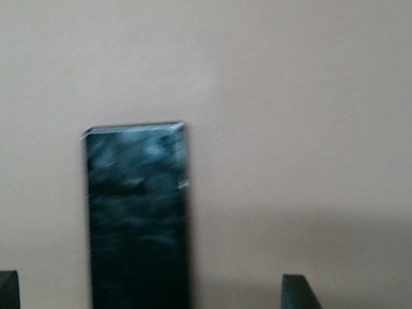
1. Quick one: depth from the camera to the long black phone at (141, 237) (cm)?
31.3
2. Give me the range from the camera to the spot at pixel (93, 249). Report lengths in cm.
31.9
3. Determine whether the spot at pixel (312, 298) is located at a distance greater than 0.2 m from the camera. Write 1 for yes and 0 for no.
0
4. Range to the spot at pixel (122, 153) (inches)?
12.4
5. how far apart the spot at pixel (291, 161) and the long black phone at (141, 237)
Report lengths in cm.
11.6
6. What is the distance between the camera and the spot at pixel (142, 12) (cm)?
31.6
